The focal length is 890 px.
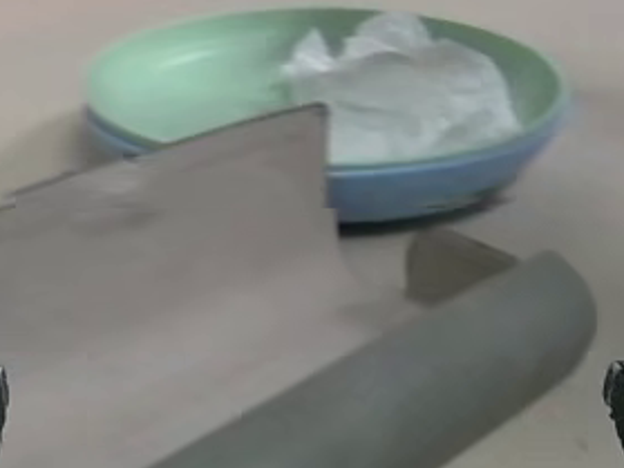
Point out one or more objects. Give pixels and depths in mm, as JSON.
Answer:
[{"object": "blue plate", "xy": [455, 182], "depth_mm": 300}]

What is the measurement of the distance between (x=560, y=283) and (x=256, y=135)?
0.087 m

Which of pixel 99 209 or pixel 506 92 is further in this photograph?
pixel 506 92

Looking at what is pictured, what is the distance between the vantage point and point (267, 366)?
0.239 m

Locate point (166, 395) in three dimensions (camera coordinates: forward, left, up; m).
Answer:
(0.221, 0.038, -0.042)

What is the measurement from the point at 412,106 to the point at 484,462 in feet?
0.523

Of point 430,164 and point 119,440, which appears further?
point 430,164

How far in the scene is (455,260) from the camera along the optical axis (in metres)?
0.258

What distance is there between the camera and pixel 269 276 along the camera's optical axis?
252 millimetres

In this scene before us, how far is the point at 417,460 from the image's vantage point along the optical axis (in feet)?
0.628

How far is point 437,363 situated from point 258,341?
6.2 cm

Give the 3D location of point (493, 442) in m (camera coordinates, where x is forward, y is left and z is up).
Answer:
(0.223, -0.046, -0.053)

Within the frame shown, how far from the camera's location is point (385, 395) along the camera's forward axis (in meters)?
0.187

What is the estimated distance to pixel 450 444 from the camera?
20.1cm

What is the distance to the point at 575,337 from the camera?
0.759 ft

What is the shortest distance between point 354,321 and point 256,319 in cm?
3.2

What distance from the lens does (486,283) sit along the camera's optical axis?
23.0 centimetres
